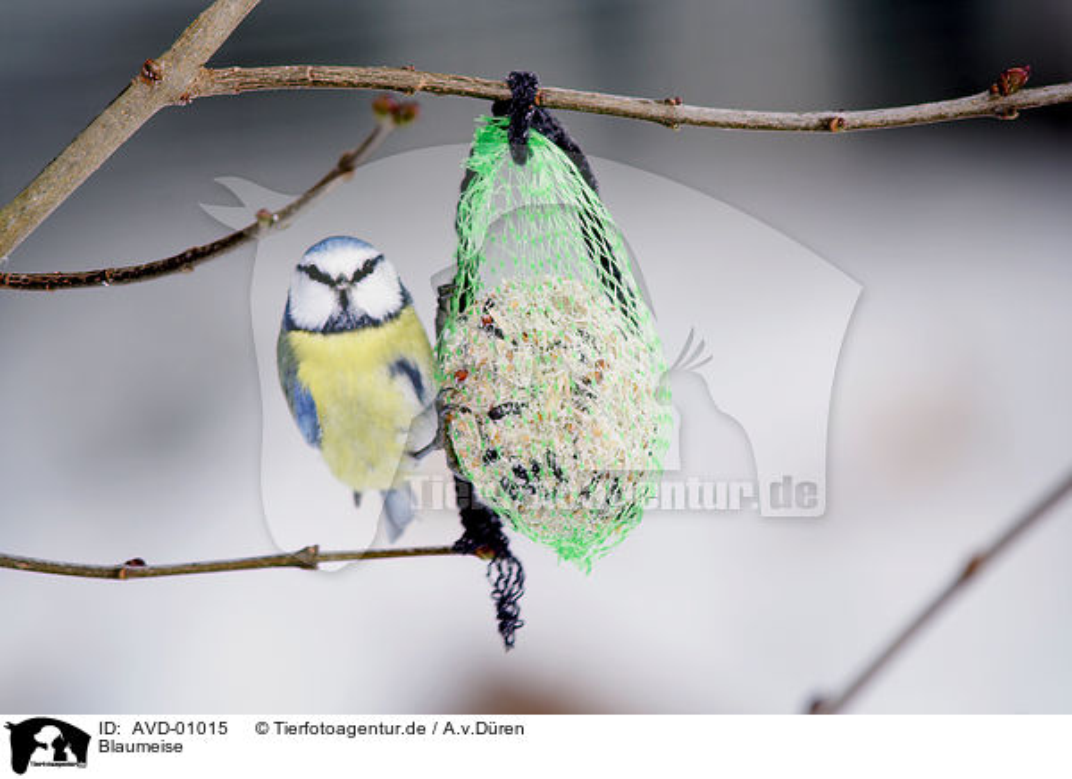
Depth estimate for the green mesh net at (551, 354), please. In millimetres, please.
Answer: around 446 millimetres
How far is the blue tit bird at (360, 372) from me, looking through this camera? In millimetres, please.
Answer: around 472 millimetres
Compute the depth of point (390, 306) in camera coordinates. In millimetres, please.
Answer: around 473 millimetres
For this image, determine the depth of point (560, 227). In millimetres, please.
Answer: around 484 millimetres
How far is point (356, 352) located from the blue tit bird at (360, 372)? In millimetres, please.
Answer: around 6 millimetres
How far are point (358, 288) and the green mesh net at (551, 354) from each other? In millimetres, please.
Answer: around 70 millimetres
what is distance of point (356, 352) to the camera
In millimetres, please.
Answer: around 472 millimetres
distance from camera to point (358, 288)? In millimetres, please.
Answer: around 469 millimetres
